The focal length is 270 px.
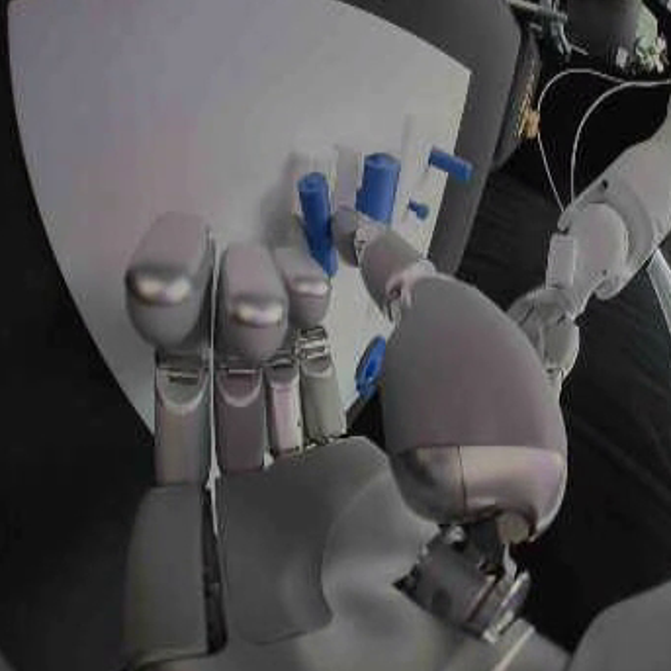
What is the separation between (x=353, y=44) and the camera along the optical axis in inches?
4.21

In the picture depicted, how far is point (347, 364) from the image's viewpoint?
31.1 centimetres

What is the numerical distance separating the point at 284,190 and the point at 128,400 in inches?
4.77

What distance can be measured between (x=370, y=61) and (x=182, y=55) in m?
0.11

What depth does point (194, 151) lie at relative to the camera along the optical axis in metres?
0.09

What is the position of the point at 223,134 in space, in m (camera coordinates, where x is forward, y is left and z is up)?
(0.090, 0.047, 0.065)

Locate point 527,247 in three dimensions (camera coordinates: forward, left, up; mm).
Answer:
(1493, -1344, 454)

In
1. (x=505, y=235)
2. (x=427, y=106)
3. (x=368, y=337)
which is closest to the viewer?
(x=427, y=106)

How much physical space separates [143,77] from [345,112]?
0.11 meters

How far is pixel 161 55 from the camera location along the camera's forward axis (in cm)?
5.6

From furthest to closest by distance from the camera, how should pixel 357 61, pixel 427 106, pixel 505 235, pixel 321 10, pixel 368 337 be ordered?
1. pixel 505 235
2. pixel 368 337
3. pixel 427 106
4. pixel 357 61
5. pixel 321 10

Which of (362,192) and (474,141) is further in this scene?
(474,141)

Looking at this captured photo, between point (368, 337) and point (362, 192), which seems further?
point (368, 337)

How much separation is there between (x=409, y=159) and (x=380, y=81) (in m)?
0.08

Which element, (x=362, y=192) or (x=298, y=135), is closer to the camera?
(x=298, y=135)

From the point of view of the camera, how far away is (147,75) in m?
0.06

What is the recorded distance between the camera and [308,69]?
0.327 feet

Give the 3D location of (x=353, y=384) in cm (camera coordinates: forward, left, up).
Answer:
(36.2, -2.4, -5.4)

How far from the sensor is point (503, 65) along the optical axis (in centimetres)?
31.8

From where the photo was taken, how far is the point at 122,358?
0.10 m

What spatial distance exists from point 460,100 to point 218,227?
0.30 meters

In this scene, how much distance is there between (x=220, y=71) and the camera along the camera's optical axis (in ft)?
0.24

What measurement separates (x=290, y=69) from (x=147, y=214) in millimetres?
81
